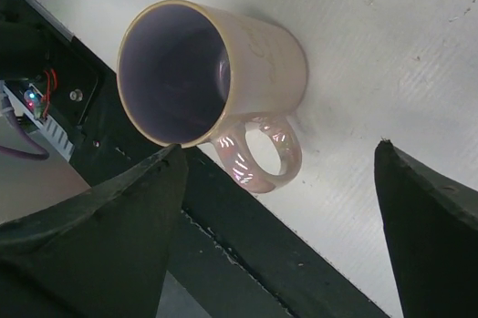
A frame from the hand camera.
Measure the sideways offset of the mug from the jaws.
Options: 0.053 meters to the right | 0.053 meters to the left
0.053 meters to the left

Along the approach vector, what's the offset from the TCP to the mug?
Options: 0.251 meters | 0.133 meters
0.133 meters

